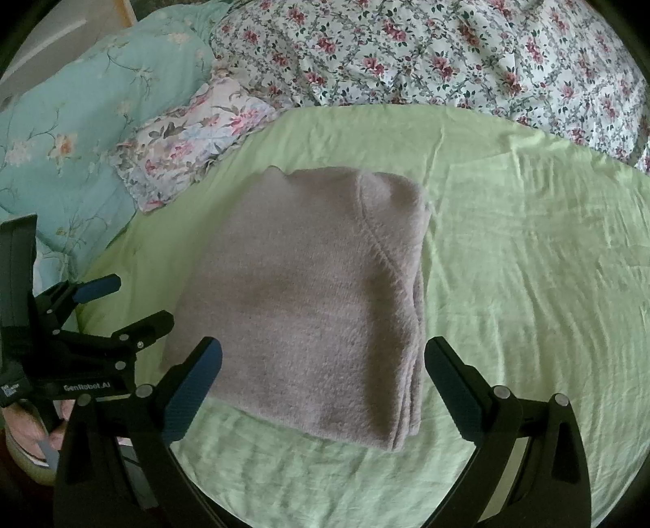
1. How far does the camera sit from the floral frilled pillow near x=191, y=142? No need to be exact.
about 19 in
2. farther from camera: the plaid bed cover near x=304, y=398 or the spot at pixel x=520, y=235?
I can't tell, because I don't see any plaid bed cover.
3. How far is the grey fuzzy garment near x=317, y=309 from where the picture was taken? No need to be exact.
about 7 in
4. How far is the green bedsheet near x=528, y=264 from where the picture was taken? No need to be exact.
about 8 in
